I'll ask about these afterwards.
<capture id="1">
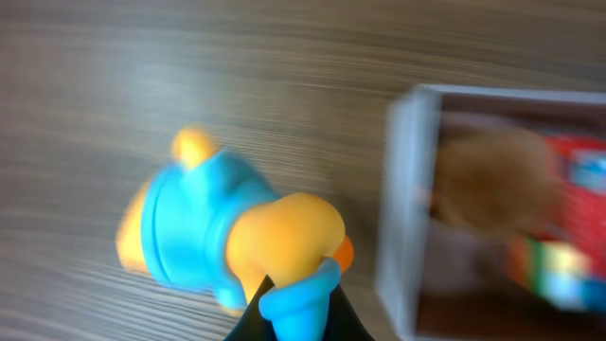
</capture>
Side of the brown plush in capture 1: right.
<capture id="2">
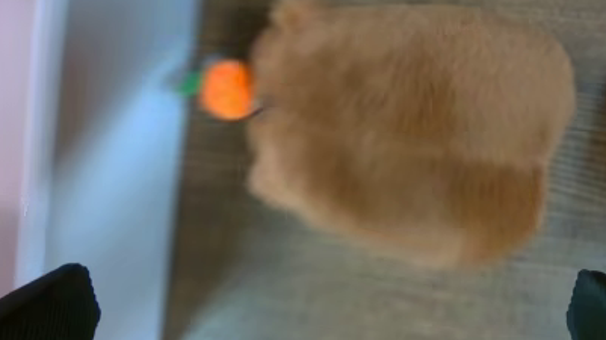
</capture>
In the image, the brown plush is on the right.
